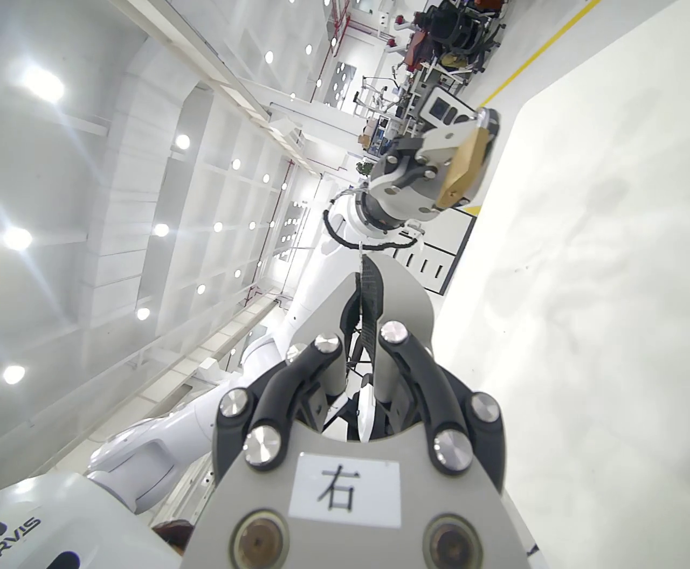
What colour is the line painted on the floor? Yellow
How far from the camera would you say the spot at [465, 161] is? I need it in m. 0.16
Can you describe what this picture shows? A robot's wrist camera looks past its gripper at a second robot arm beside a white work surface, in a large bright hall with many ceiling lights.
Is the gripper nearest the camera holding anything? No, its jaws don't appear to be holding any object.
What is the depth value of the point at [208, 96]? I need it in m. 3.47
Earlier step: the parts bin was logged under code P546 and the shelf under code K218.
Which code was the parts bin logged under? The parts bin was logged under code P546.
